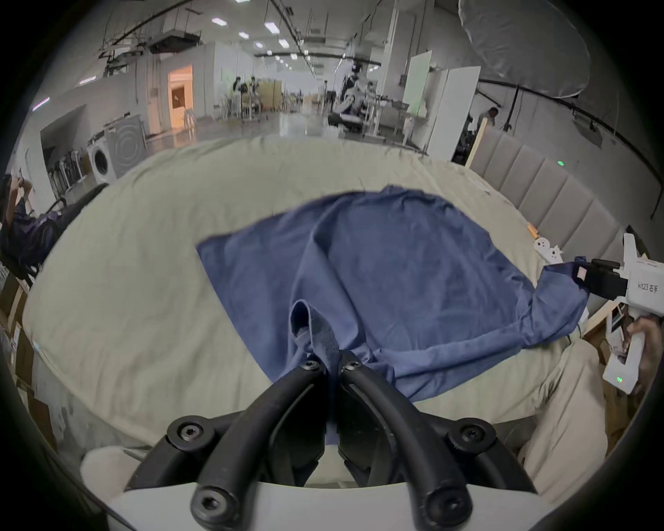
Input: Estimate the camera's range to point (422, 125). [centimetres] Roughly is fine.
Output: ~293 cm.
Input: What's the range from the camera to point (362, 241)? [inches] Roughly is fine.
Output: ~12 in.
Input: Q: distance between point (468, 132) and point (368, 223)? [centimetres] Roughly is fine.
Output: ~557 cm.
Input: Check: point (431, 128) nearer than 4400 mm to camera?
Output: Yes.
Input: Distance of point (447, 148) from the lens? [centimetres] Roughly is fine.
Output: ~224 cm.
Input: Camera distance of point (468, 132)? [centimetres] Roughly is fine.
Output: ~338 cm.
